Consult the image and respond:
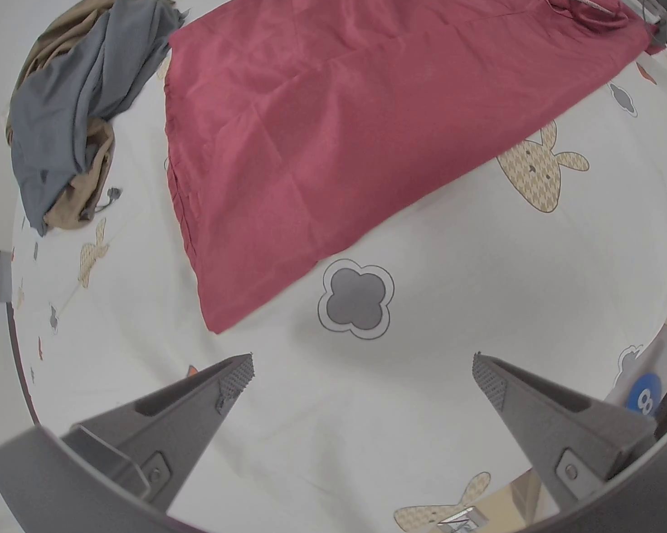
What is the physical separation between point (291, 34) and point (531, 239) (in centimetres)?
26.4

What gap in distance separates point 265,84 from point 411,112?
0.123 meters

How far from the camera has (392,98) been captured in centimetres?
13.2

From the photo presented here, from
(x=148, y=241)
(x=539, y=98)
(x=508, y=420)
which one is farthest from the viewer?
(x=148, y=241)

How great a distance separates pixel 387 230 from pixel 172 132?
0.681ft

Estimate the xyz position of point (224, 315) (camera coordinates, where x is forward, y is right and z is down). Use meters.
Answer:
(0.143, -0.069, 0.031)

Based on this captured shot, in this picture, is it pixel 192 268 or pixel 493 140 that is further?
pixel 192 268

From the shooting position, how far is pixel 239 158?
6.04 inches

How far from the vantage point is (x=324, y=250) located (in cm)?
13.4

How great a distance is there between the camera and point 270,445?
0.138m

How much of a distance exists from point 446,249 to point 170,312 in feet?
0.657

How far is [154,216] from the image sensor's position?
0.574ft

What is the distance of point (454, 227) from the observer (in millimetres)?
129

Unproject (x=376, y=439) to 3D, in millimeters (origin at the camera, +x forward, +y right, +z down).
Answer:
(127, 24, 108)

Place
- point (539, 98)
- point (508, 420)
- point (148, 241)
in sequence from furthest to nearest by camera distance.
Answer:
point (148, 241) → point (539, 98) → point (508, 420)

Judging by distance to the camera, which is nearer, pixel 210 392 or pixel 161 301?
pixel 210 392

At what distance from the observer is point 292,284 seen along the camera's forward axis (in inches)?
5.77

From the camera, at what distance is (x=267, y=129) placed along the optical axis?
5.95 inches

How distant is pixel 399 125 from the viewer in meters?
0.130

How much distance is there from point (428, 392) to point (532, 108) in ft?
0.692

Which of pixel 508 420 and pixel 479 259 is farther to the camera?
pixel 479 259

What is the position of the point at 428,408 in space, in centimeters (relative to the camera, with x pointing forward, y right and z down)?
(12.3, 5.4, 8.7)

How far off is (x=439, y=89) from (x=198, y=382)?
0.680 feet
